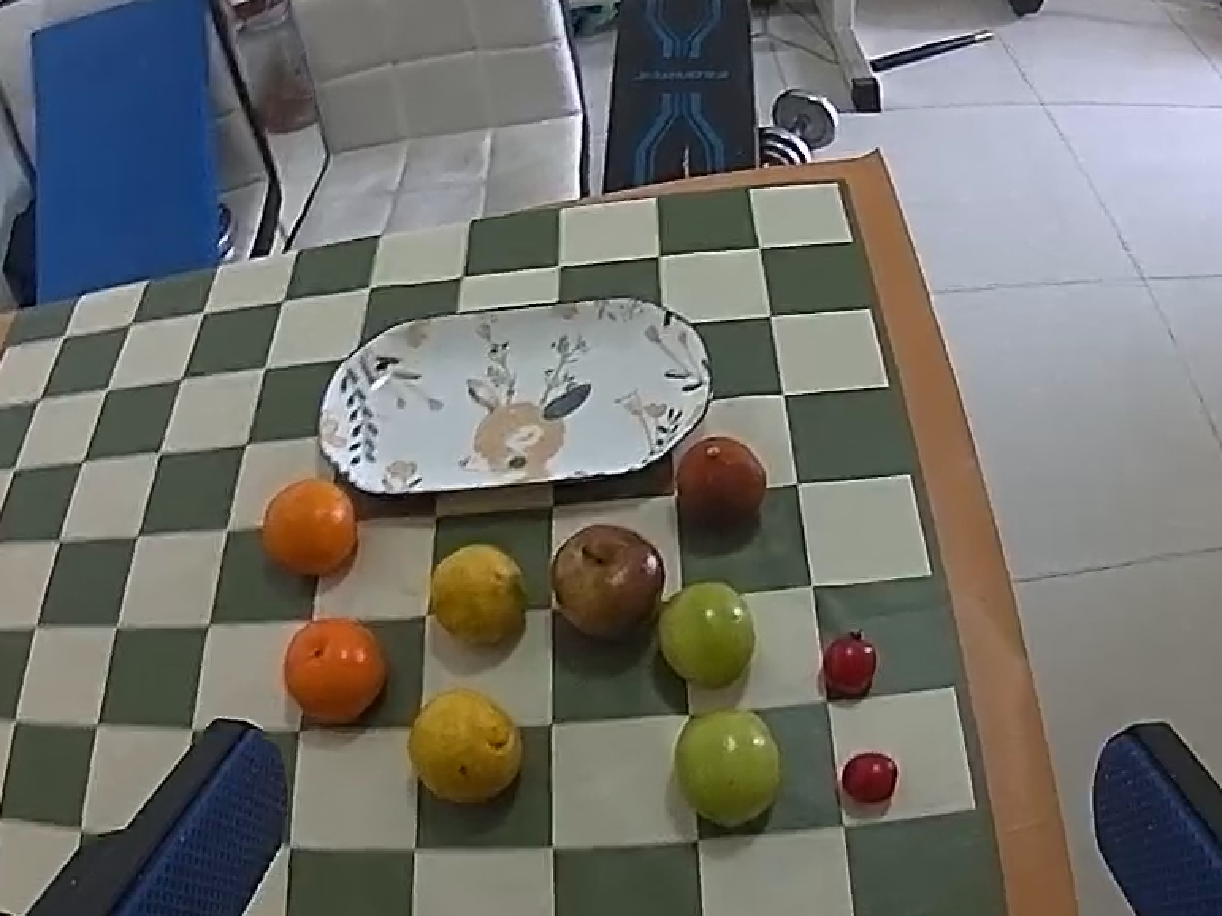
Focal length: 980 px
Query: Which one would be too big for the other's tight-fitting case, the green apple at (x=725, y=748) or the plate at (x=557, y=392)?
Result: the plate
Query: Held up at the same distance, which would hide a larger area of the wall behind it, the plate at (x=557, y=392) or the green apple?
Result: the plate
